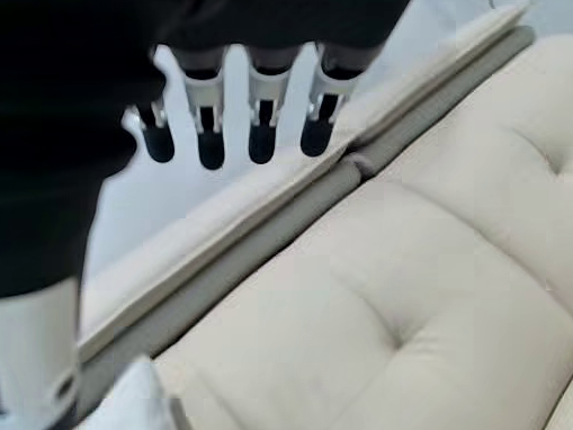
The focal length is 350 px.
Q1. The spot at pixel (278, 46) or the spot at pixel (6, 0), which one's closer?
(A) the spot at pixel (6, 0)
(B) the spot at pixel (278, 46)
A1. A

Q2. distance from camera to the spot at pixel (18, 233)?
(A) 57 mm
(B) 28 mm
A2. A

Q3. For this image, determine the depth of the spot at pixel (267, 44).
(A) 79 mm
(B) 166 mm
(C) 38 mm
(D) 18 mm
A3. A

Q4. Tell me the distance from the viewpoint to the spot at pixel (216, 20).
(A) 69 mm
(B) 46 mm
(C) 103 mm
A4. A

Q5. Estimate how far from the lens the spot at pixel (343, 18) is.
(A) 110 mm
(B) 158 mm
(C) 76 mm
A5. C

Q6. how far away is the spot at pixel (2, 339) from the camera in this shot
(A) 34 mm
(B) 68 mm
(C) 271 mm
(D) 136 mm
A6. B

